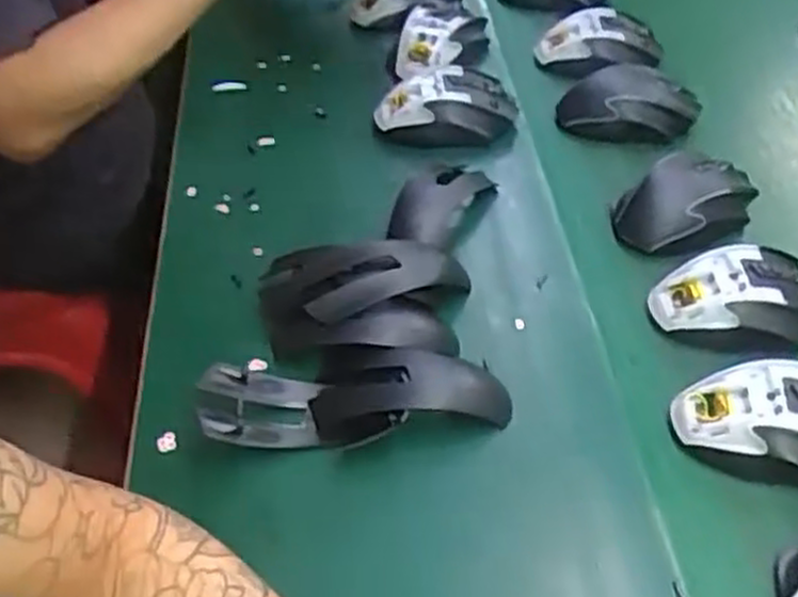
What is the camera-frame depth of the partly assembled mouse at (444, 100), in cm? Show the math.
Opposite edges: (373, 111), (517, 109)
Actual size parallel to the image plane ≈ 12.3 cm
Size in the image = sqrt((517 - 373)^2 + (111 - 109)^2) = 144 px
Focal length ≈ 830 px
Depth = focal length * actual size / size in the image = 830 * 12.3 / 144 = 70.9 cm
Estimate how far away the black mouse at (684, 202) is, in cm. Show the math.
Opposite edges: (614, 235), (745, 172)
Actual size parallel to the image plane ≈ 11.0 cm
Size in the image = sqrt((745 - 614)^2 + (235 - 172)^2) = 145 px
Depth = focal length * actual size / size in the image = 830 * 11.0 / 145 = 63.0 cm
